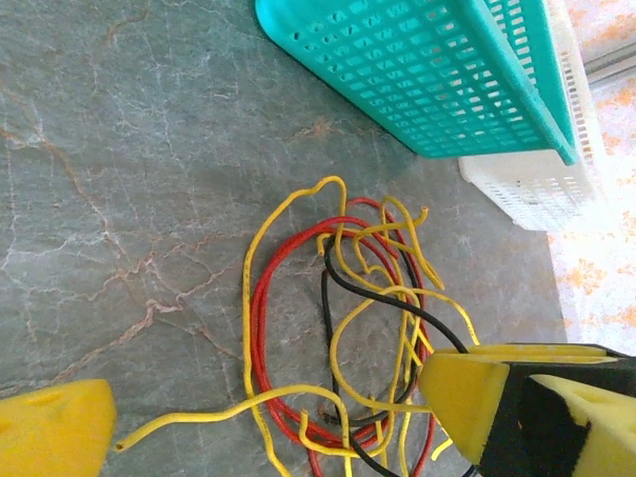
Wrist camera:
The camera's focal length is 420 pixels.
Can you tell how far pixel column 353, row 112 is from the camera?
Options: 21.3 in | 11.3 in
11.3 in
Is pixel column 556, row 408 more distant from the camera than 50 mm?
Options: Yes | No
Yes
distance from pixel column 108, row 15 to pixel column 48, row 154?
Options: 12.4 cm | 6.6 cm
6.6 cm
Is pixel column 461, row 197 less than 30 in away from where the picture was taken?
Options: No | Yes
Yes
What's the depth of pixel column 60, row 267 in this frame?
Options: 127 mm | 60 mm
127 mm
